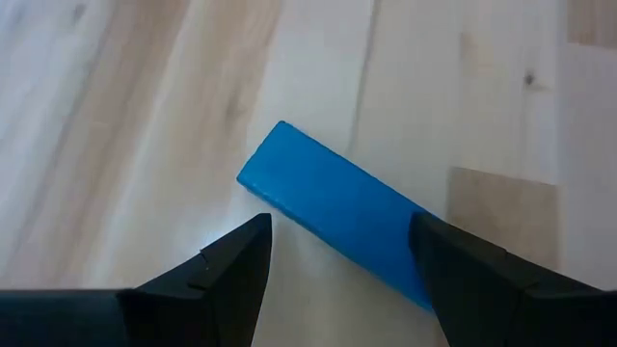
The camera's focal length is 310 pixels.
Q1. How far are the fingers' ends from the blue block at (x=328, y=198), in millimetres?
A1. 13 millimetres

